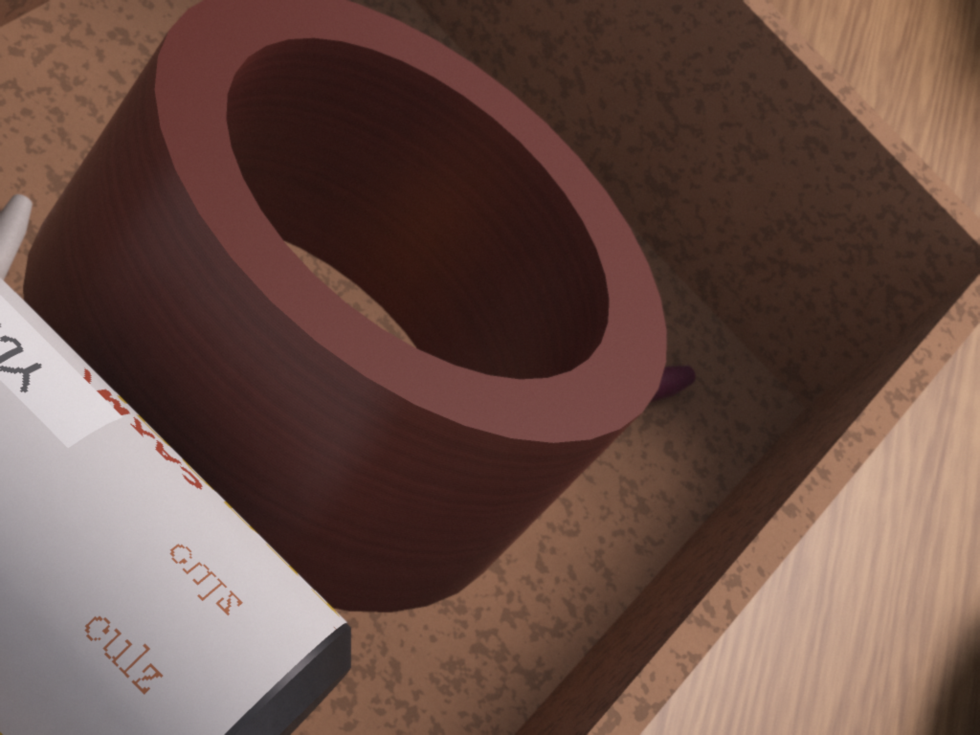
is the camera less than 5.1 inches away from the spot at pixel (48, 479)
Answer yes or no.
no
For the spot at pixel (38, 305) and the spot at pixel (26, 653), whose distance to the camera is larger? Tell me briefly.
The spot at pixel (38, 305) lies farther out.
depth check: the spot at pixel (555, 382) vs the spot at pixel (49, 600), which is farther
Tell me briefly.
The farther one is the spot at pixel (555, 382).
